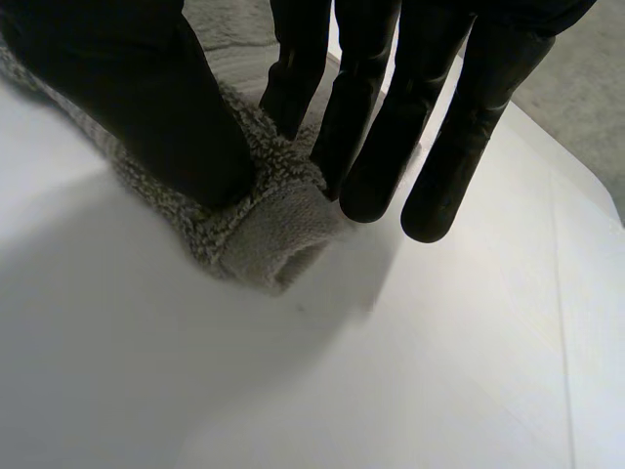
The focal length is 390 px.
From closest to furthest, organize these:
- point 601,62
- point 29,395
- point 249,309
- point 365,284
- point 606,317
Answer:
point 29,395 < point 249,309 < point 365,284 < point 606,317 < point 601,62

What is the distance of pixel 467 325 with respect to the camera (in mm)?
168

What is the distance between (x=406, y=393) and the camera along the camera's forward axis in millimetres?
129

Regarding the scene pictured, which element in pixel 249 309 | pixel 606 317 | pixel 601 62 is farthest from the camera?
pixel 601 62

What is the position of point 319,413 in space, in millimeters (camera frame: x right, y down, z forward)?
(3, 52, 109)

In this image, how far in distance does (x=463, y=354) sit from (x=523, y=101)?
53.8 centimetres

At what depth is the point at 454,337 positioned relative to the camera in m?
0.159

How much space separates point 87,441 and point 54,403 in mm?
11

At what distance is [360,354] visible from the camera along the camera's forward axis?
129 millimetres

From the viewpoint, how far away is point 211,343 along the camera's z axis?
0.346 ft

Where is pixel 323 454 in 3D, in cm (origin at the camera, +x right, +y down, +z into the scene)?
(0.4, 6.0, 10.2)

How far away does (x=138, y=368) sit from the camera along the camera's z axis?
0.093m

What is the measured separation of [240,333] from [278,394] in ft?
0.065

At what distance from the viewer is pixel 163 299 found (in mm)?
106

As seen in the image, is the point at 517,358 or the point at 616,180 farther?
the point at 616,180

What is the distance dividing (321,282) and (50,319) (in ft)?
0.270

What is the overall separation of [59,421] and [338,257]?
100 mm

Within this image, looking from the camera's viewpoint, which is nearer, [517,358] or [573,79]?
[517,358]

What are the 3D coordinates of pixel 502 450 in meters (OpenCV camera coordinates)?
(0.070, 0.080, 0.139)

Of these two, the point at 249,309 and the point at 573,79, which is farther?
the point at 573,79

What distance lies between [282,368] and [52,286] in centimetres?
6.4

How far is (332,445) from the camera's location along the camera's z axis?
0.344ft

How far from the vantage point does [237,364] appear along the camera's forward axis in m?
0.106
